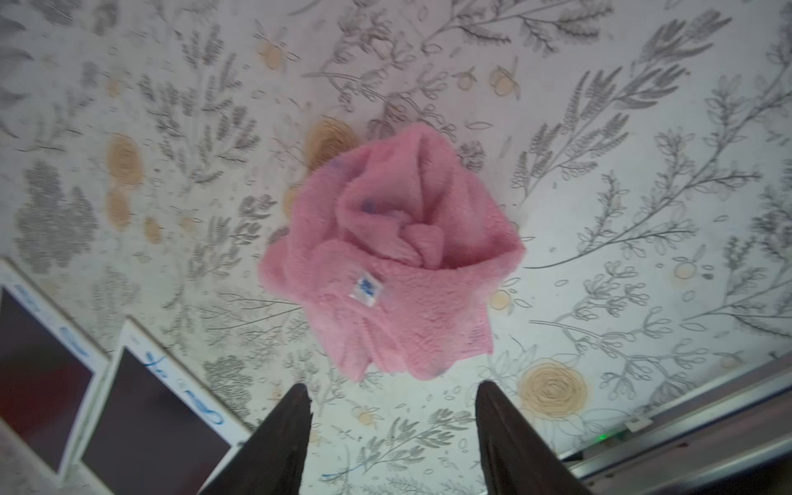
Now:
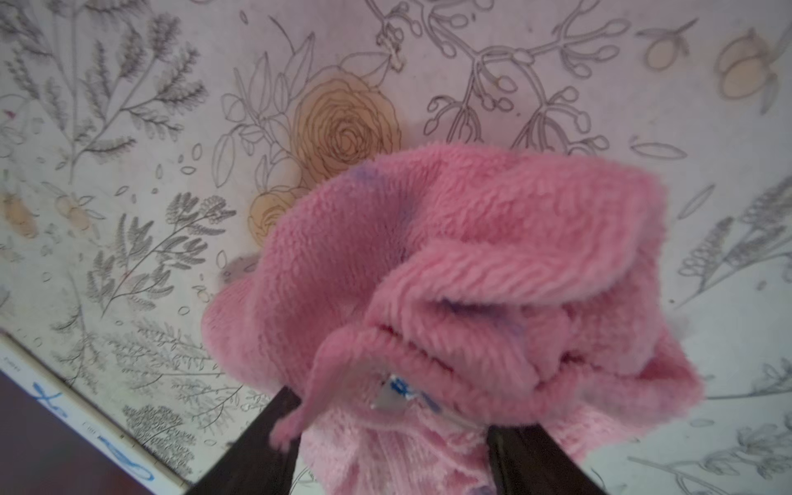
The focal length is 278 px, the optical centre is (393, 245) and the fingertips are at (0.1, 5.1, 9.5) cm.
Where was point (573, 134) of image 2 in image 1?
[437, 125]
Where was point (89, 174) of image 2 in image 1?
[196, 196]
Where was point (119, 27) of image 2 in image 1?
[218, 116]
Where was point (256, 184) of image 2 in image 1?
[286, 183]
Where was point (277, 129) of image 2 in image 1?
[296, 151]
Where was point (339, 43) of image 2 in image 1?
[322, 104]
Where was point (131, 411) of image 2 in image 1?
[209, 365]
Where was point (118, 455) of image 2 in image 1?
[198, 405]
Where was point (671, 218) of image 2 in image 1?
[495, 157]
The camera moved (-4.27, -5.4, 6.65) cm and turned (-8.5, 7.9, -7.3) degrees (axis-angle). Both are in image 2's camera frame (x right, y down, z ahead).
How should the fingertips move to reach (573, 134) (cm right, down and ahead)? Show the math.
Same point in image 1: (437, 125)
Lens distortion: small
With the camera's turn undone = (437, 125) rotated by (8.5, -7.9, 7.3) degrees = (419, 80)
Disparity in x = 419 - 573 = -154 px
Pixels from centre = 419 - 393 = 26 px
Depth = (focal length · move right - pixels from centre · move ahead) / disparity = (278 · (-4.27) - 26 · 6.65) / (-154) = (-1187.06 - 172.9) / (-154) = -1359.96 / (-154) = 8.8 cm
Right of the camera ≈ 5.7 cm
Down from the camera ≈ -3.3 cm
Offset = (right, down, depth) - fingertips = (5.7, -3.3, 8.8) - (0.1, 5.1, 9.5) = (5.6, -8.4, -0.7) cm
Would the fingertips close on that exact spot? no
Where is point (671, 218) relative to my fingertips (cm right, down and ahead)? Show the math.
Same point in image 1: (495, 157)
Lens distortion: small
With the camera's turn undone = (495, 157) rotated by (8.5, -7.9, 7.3) degrees = (471, 126)
Disparity in x = 471 - 671 = -200 px
Pixels from centre = 471 - 393 = 78 px
Depth = (focal length · move right - pixels from centre · move ahead) / disparity = (278 · (-4.27) - 78 · 6.65) / (-200) = (-1187.06 - 518.7) / (-200) = -1705.76 / (-200) = 8.5 cm
Right of the camera = (x - centre x) · depth / focal length = (671 - 393) · 8.5 / 278 = 8.5 cm
Down from the camera = (y - centre y) · depth / focal length = (218 - 245) · 8.5 / 278 = -0.8 cm
Offset = (right, down, depth) - fingertips = (8.5, -0.8, 8.5) - (0.1, 5.1, 9.5) = (8.4, -5.9, -1.0) cm
Would the fingertips close on that exact spot? no
